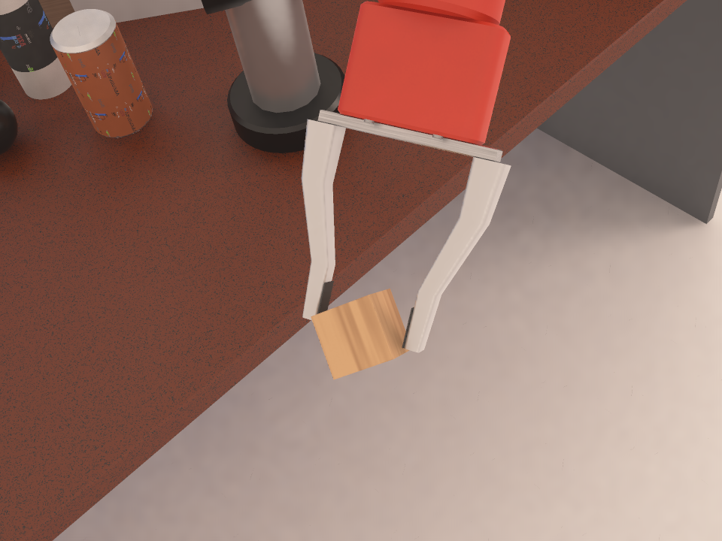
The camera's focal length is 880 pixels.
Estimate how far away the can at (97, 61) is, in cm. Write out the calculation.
True span ≈ 13.2 cm
Opposite edges: (73, 13), (133, 132)
Apparent span = √((133 - 73)² + (132 - 13)²) = 133 px
Depth = focal length · true span / apparent span = 880 · 13.2 / 133 = 87.3 cm
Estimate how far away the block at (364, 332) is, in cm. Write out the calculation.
True span ≈ 4.3 cm
Opposite edges: (322, 348), (401, 319)
Apparent span = √((401 - 322)² + (348 - 319)²) = 84 px
Depth = focal length · true span / apparent span = 880 · 4.3 / 84 = 45.0 cm
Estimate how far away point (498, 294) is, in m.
1.49
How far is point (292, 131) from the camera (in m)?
0.86
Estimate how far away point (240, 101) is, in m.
0.89
